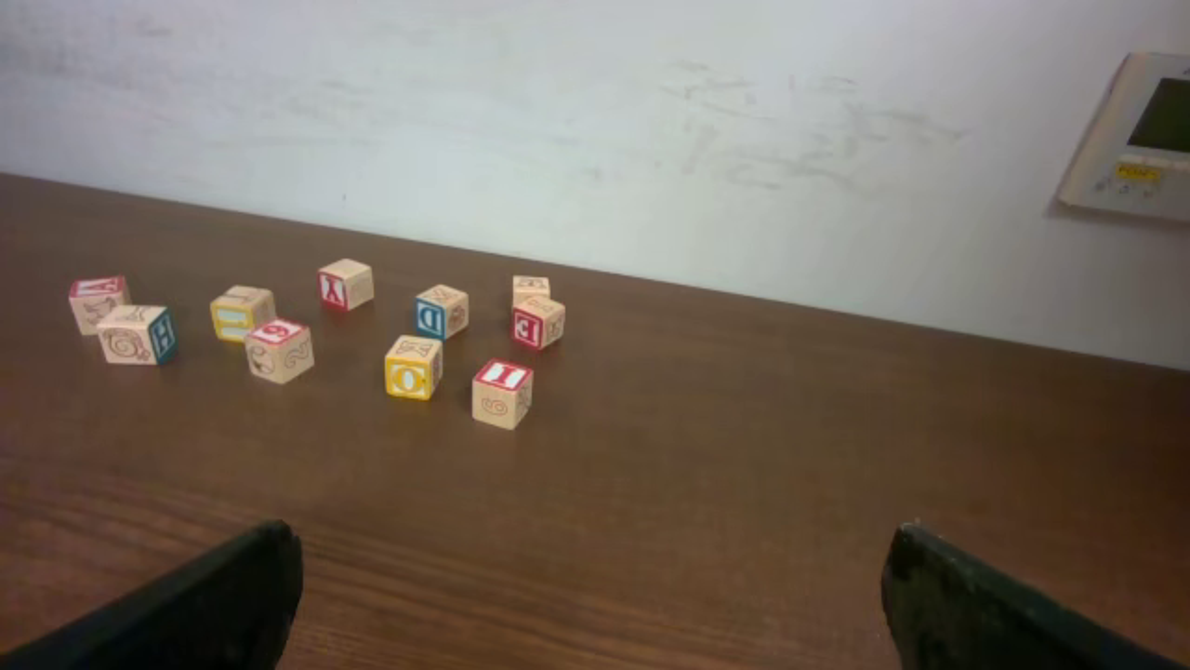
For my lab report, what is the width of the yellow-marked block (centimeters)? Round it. 4 centimeters
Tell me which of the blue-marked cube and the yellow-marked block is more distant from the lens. The blue-marked cube
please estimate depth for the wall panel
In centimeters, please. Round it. 49 centimeters
